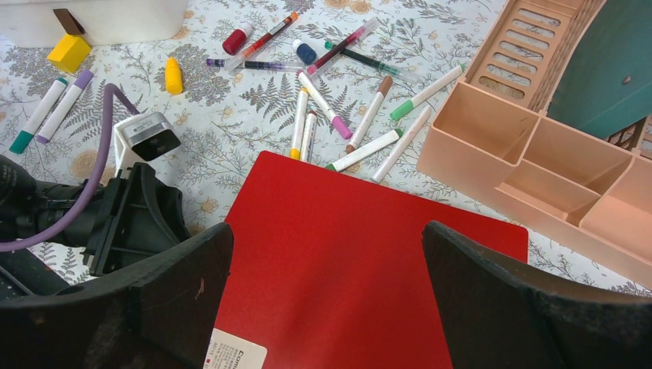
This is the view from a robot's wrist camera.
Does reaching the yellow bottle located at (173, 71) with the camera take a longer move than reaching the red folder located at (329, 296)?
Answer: Yes.
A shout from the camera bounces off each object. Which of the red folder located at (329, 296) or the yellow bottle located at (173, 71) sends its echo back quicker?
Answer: The red folder.
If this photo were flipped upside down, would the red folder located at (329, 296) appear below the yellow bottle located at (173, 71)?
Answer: No.
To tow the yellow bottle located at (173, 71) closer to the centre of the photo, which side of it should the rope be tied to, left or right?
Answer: Right.
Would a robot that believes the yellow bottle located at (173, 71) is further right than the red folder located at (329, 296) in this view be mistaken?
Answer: Yes.
